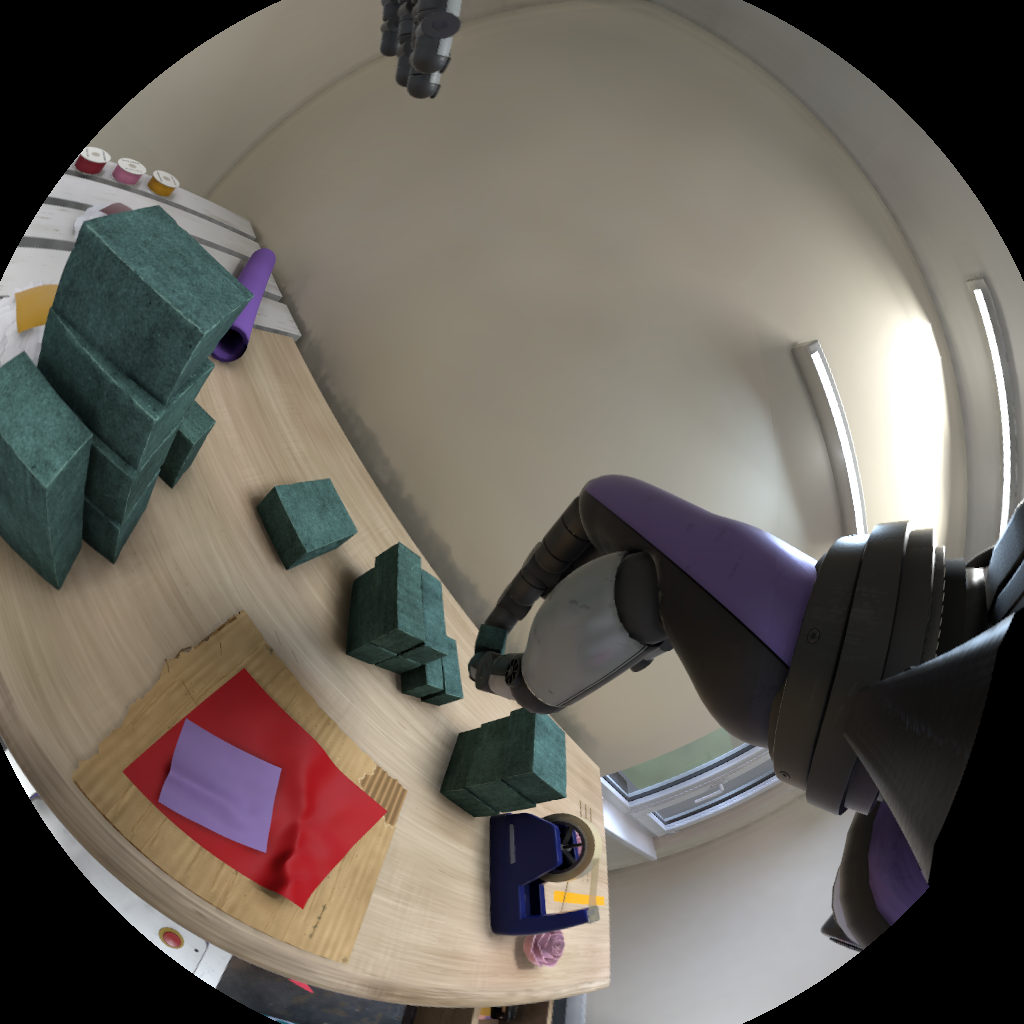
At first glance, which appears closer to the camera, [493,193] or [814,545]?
[493,193]

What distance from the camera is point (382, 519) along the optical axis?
0.531 metres

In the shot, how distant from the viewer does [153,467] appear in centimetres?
13.4

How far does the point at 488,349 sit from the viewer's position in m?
0.542

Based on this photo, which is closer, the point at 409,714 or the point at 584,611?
the point at 584,611

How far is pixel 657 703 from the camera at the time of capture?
0.706 m

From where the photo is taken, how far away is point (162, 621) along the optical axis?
5.95 inches

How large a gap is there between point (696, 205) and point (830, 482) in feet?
2.172

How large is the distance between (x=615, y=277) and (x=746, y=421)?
1.184 ft

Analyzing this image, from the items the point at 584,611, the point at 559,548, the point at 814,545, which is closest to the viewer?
the point at 584,611

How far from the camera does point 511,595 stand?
274 millimetres

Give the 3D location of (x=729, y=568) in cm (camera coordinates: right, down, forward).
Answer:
(6.5, 1.7, 8.6)

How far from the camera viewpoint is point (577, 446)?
1.876 feet

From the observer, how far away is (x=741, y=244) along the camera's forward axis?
0.419 metres

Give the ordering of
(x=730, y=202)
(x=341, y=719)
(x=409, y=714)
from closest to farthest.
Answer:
1. (x=341, y=719)
2. (x=409, y=714)
3. (x=730, y=202)

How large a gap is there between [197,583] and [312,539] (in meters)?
0.133

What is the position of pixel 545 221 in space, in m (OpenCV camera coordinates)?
(0.062, -0.539, 0.463)

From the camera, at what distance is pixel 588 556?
0.799 feet

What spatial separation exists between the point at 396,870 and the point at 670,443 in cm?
71.6

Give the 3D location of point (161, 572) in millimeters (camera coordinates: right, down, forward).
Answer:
(-288, 50, 167)

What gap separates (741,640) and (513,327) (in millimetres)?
581

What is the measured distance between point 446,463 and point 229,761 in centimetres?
54.7

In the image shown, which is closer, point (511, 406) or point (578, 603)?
point (578, 603)
